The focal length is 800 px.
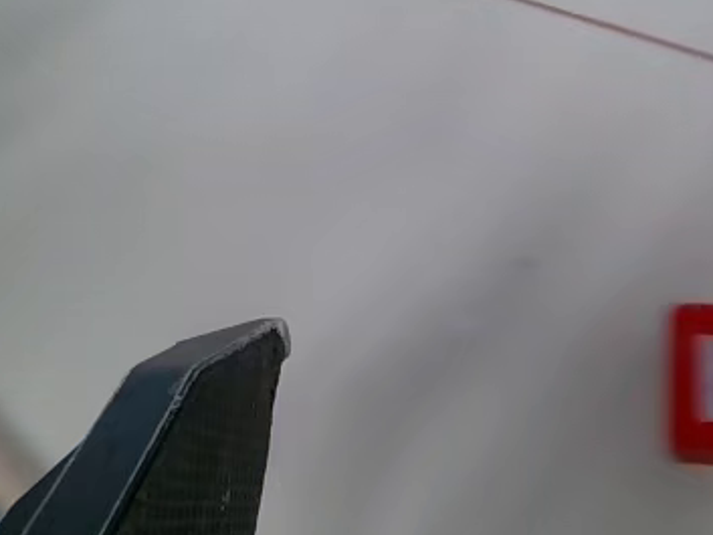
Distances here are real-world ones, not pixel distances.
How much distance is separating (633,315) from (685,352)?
0.014 metres

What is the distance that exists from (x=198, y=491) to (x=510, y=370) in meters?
0.095

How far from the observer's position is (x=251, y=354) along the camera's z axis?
9.3 cm

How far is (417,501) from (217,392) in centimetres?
7.7

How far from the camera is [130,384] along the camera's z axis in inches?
3.01

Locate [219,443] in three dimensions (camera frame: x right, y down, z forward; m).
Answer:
(-0.014, 0.017, 0.080)

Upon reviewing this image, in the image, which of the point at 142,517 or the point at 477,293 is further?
the point at 477,293

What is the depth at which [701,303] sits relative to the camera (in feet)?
0.492

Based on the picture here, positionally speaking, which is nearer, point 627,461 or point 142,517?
point 142,517

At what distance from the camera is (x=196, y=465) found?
0.244 feet

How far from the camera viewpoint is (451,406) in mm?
157

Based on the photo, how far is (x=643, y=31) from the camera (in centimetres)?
20.6

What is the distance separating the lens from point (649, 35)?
205 mm

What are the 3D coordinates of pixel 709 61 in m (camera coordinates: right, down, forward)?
(0.088, -0.052, 0.193)

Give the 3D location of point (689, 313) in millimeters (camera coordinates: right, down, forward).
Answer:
(65, 9, 149)

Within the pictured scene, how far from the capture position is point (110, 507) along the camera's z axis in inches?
2.47

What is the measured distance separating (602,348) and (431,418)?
3.7cm

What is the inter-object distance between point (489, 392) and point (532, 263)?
33 millimetres

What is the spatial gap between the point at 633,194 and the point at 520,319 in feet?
0.131

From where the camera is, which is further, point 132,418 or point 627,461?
point 627,461

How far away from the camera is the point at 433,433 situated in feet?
0.508
